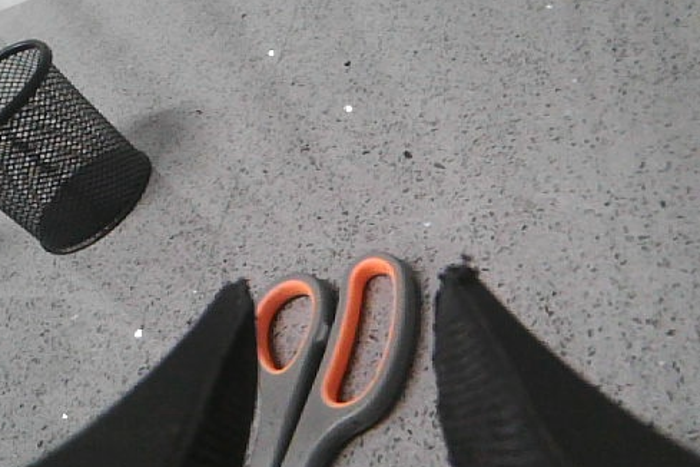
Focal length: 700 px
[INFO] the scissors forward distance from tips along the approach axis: 0.11m
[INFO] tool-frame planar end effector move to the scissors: Left 0.02m, down 0.13m
